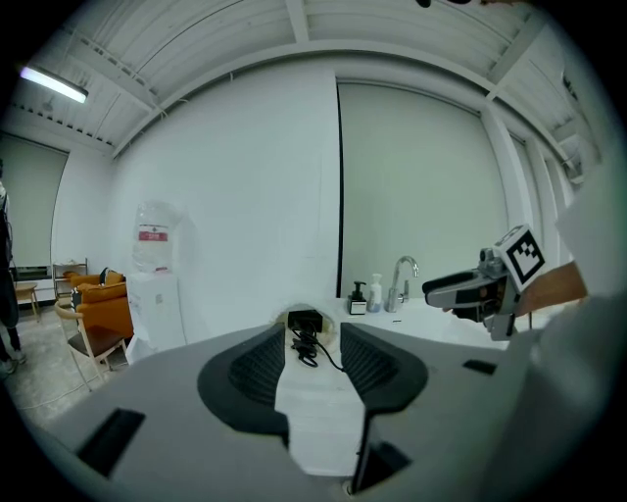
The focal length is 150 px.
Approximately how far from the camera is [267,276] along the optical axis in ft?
2.465

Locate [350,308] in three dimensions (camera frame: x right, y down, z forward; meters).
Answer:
(0.156, 0.246, 0.602)

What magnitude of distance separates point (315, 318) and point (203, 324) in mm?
905

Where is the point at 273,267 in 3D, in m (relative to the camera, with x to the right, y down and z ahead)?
(-0.207, 0.083, 0.747)

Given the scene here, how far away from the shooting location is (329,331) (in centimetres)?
41.6

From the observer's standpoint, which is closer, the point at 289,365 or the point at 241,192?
the point at 289,365

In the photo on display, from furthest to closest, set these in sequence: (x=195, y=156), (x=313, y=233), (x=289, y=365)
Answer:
(x=195, y=156) > (x=313, y=233) > (x=289, y=365)

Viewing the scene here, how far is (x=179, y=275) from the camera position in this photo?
0.849m

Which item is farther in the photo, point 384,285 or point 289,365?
point 384,285

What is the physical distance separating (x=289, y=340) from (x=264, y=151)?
975 millimetres

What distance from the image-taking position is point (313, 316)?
1.457 feet

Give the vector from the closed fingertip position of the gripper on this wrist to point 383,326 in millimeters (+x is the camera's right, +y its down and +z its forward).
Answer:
(266, 242, 405)

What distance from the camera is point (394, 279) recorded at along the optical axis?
2.039 feet

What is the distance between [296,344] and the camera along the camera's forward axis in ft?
1.116

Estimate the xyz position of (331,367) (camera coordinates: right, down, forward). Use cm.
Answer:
(4.2, 27.8, 29.9)

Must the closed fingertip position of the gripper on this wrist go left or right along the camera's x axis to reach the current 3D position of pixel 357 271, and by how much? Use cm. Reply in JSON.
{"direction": "right", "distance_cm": 24.8}

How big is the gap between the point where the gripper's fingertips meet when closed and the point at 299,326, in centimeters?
38.4

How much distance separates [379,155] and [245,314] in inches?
51.74

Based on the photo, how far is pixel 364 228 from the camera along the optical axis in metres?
0.852

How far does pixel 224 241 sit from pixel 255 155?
559 millimetres

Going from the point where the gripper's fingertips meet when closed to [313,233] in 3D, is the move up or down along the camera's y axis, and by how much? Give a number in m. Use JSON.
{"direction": "up", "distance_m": 0.139}

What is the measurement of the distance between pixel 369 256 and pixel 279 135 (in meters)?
0.924

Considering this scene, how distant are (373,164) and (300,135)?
0.499 meters

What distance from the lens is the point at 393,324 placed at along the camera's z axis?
1.712 ft

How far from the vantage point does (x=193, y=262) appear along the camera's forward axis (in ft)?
2.720

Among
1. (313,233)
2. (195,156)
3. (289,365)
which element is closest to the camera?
(289,365)
